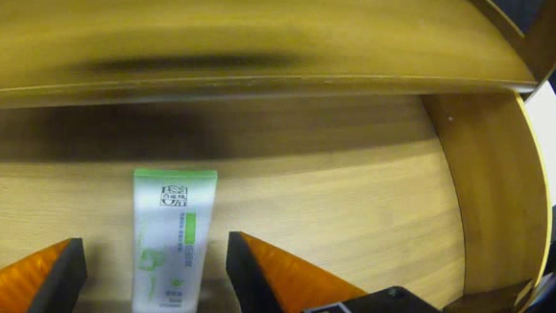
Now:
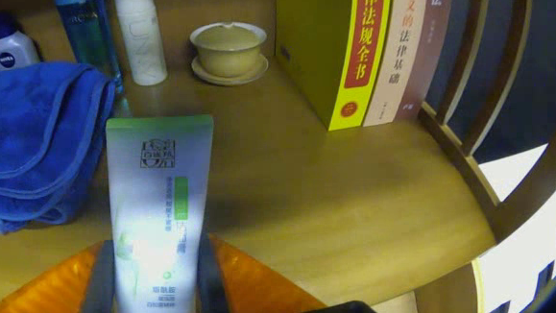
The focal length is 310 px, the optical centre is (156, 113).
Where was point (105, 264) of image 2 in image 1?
on the gripper
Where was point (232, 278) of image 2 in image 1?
on the gripper
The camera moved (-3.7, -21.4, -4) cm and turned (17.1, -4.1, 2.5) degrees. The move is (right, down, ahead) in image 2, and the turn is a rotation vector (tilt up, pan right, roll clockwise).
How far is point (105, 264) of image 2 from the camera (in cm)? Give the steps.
Match in image 1: it moves with the camera, so can't triangulate
Estimated depth ~ 11.7 cm
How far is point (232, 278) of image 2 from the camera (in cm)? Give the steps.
Match in image 1: it moves with the camera, so can't triangulate
Estimated depth ~ 9.7 cm
